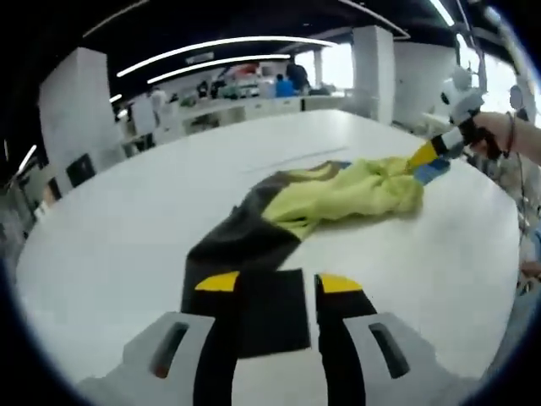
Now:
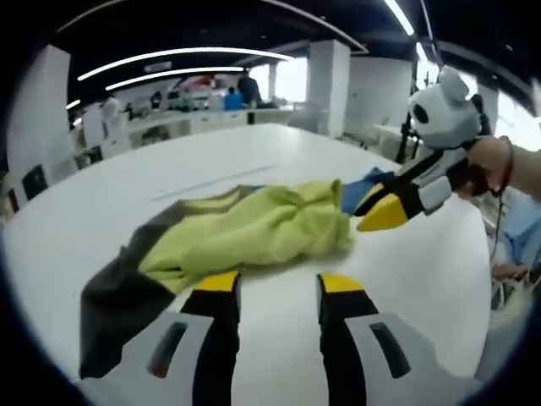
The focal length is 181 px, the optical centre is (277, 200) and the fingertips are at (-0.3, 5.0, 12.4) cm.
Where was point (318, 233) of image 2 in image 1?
[402, 196]
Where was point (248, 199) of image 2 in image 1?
[349, 168]
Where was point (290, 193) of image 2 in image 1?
[379, 166]
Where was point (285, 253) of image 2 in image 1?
[381, 208]
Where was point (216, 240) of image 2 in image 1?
[334, 195]
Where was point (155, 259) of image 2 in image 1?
[281, 211]
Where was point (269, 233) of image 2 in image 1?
[370, 193]
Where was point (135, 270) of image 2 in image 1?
[261, 222]
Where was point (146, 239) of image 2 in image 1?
[262, 199]
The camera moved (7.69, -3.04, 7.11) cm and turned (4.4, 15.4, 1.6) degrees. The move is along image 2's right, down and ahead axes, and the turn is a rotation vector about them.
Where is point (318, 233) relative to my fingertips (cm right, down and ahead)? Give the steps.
Same point in image 1: (402, 196)
Lens distortion: too large to triangulate
Depth ~ 20.1 cm
Right of the camera ~ 4.7 cm
Down from the camera ~ 3.8 cm
From the fingertips = (right, down, depth) - fingertips = (4.7, 3.8, 20.1) - (-0.3, 5.0, 12.4) = (5.0, -1.2, 7.7) cm
Between the fingers? no
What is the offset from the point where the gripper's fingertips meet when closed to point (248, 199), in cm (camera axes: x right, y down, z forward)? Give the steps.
Same point in image 1: (349, 168)
Lens distortion: too large to triangulate
Depth ~ 22.5 cm
Right of the camera = (x - centre x) * depth / focal length = (248 - 277) * 22.5 / 181 = -3.6 cm
Down from the camera = (y - centre y) * depth / focal length = (199 - 200) * 22.5 / 181 = -0.1 cm
From the fingertips = (right, down, depth) - fingertips = (-3.6, -0.1, 22.5) - (-0.3, 5.0, 12.4) = (-3.3, -5.1, 10.1) cm
Between the fingers? no
